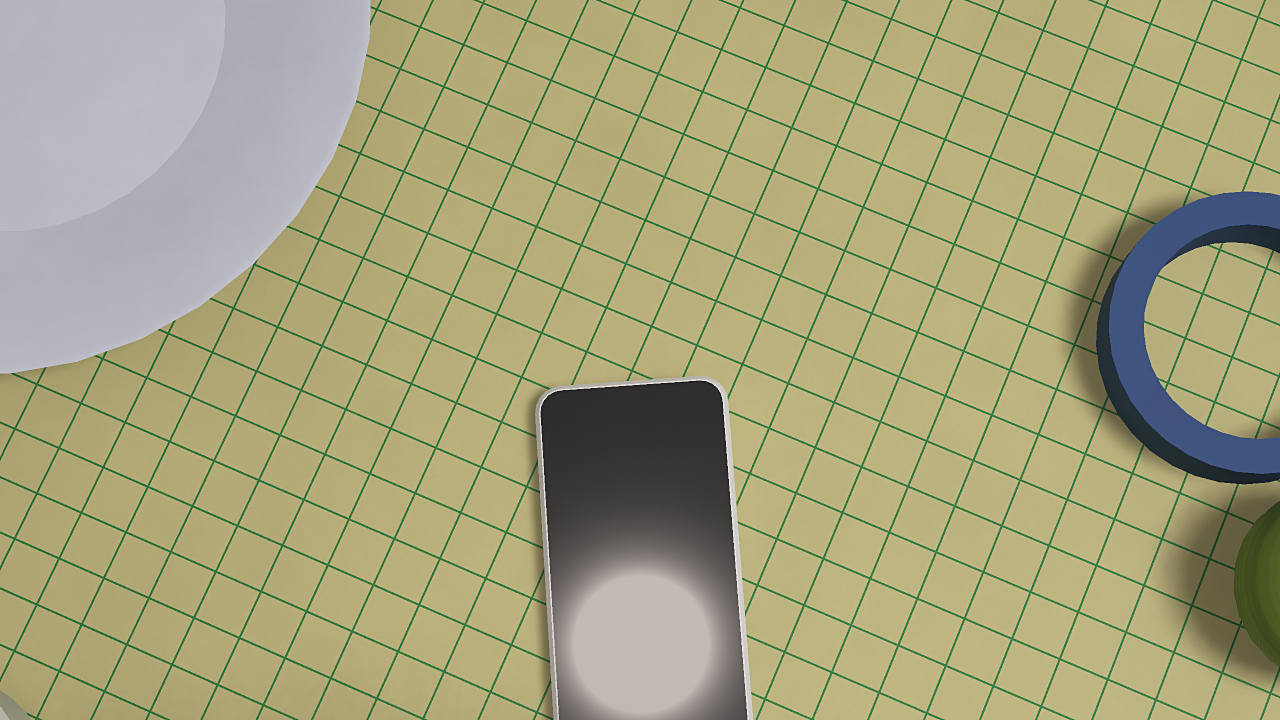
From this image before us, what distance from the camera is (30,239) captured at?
0.791 metres

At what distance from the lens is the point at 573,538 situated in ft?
2.501

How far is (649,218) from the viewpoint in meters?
0.794

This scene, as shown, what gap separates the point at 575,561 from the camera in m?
0.761

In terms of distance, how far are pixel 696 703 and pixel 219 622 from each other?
170 millimetres

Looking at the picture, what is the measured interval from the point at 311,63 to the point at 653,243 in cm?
14.0

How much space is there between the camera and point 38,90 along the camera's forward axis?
804 millimetres

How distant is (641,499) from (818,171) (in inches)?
5.42

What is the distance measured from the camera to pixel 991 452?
0.774 m

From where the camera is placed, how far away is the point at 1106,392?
77.7cm

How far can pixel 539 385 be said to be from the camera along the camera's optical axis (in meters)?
0.782

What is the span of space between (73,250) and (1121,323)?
37.3cm

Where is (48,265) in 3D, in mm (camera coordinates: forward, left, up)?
(786, 212, 34)

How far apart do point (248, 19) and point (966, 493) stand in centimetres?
31.3

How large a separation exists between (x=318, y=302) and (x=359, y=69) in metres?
0.085

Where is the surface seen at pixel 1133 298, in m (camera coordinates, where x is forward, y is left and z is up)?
(0.760, -0.171, 0.021)

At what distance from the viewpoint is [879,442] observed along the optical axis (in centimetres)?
77.5

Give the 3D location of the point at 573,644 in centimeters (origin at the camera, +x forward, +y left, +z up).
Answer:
(75.5, 2.3, -9.8)
